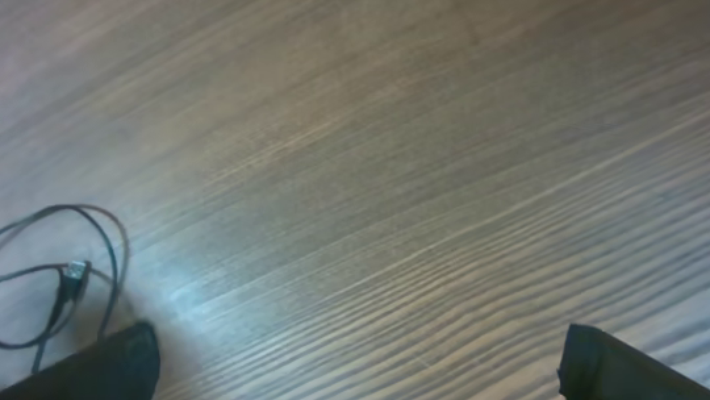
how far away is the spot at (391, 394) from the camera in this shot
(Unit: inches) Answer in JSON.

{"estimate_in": 12.0}

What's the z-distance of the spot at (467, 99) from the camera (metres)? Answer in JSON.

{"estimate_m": 0.332}

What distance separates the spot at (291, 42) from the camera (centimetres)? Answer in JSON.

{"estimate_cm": 37.3}

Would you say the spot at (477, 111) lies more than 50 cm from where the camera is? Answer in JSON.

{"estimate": false}

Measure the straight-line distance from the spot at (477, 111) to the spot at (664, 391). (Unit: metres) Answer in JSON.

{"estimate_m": 0.286}

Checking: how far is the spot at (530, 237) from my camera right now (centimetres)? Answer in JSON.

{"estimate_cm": 30.5}

